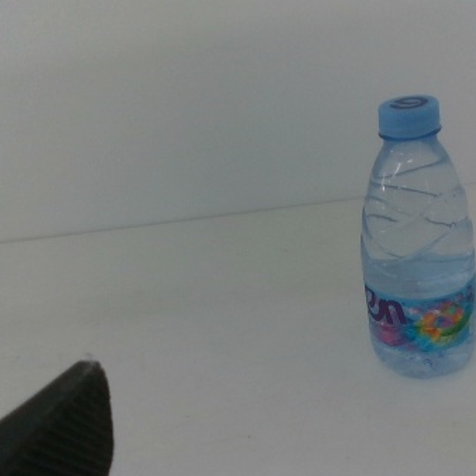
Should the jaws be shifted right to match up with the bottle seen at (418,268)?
Yes.
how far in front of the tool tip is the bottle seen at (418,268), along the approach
21.2 cm ahead.
